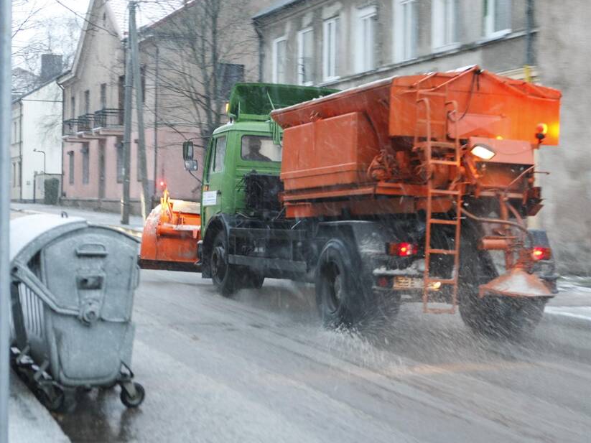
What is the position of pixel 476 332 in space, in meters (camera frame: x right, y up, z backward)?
(1.97, -1.20, -10.10)

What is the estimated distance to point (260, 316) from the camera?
11.3 m

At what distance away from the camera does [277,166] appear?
13.5 metres

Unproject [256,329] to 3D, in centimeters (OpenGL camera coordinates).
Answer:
(-43, -119, -1017)

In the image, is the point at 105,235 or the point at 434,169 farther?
the point at 434,169

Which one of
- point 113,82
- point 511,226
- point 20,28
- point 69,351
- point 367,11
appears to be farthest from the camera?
point 113,82

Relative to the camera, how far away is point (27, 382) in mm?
6702

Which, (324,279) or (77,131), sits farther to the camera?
(77,131)

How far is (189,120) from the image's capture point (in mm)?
39535

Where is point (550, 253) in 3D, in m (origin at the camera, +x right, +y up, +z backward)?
(2.55, -0.32, -9.29)

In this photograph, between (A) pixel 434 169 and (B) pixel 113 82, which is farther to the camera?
(B) pixel 113 82

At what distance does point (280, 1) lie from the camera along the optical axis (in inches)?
1129

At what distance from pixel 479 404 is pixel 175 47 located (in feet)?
80.6

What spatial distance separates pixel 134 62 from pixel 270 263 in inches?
696

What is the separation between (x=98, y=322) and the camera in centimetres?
607

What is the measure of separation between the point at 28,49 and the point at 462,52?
9389mm

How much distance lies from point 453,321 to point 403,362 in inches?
117

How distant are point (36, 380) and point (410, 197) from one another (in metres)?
4.62

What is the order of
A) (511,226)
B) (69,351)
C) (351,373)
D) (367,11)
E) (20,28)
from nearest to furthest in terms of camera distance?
(69,351) < (351,373) < (511,226) < (20,28) < (367,11)

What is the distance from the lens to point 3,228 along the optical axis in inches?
142

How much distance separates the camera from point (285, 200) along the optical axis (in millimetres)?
11804

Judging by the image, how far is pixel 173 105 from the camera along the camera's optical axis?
36.5 metres

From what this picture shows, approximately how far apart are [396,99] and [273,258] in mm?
3613
